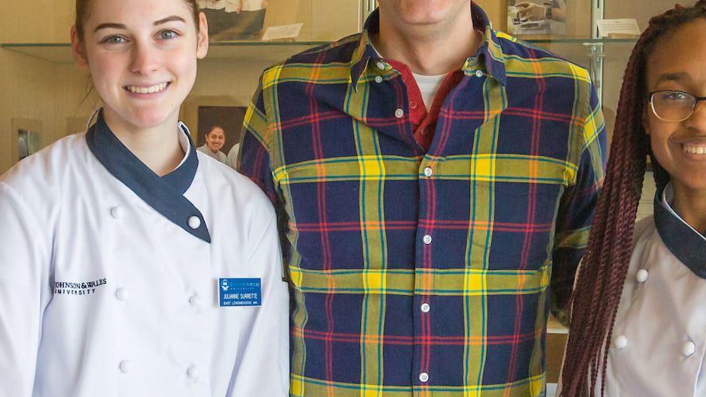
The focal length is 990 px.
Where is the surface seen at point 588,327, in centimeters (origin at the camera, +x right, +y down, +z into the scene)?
(34, 19, 148)

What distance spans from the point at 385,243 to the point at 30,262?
0.57 metres

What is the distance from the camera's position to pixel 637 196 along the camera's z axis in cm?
151

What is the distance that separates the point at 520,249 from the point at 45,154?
2.53ft

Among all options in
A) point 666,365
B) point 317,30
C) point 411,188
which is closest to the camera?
point 666,365

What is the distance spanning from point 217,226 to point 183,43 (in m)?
0.28

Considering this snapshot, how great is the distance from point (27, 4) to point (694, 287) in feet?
5.60

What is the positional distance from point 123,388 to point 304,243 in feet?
1.35

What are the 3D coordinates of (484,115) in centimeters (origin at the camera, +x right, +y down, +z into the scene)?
(21, -14, 164)

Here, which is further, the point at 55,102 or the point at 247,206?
the point at 55,102

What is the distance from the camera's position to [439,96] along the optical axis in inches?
65.4

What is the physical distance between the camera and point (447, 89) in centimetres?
165

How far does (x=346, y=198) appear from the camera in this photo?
1.64 meters

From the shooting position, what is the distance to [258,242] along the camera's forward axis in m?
1.56

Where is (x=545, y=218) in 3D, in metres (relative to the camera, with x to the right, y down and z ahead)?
(0.32, 0.03, 1.66)

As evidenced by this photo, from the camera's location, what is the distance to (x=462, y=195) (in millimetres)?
1621

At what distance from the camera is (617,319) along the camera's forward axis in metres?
1.46

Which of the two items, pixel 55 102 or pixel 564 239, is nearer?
pixel 564 239

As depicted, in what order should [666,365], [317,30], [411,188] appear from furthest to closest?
[317,30] → [411,188] → [666,365]

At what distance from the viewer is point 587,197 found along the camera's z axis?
5.62 feet

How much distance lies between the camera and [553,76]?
1698mm

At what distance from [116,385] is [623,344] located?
71cm

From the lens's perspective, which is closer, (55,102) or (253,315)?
(253,315)
